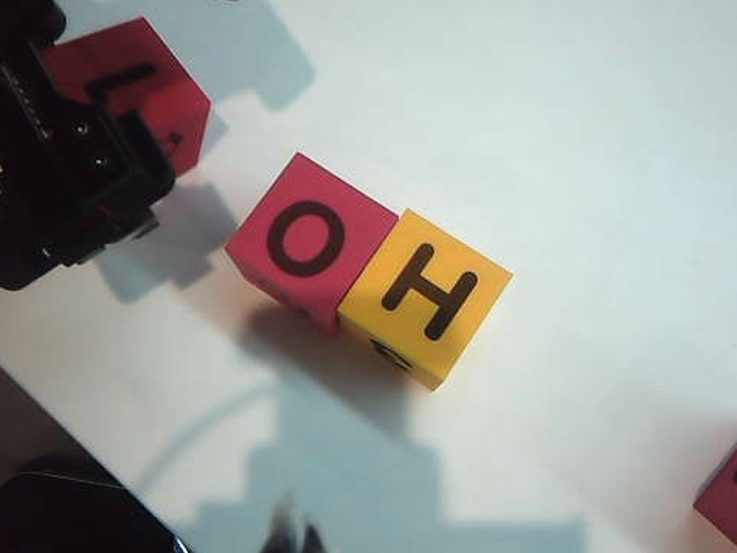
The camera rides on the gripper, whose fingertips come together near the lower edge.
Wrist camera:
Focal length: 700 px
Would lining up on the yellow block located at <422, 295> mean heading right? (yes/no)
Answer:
yes
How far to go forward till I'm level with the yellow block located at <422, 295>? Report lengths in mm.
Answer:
164
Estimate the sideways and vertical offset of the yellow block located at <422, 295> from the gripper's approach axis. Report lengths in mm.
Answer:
28 right / 70 down
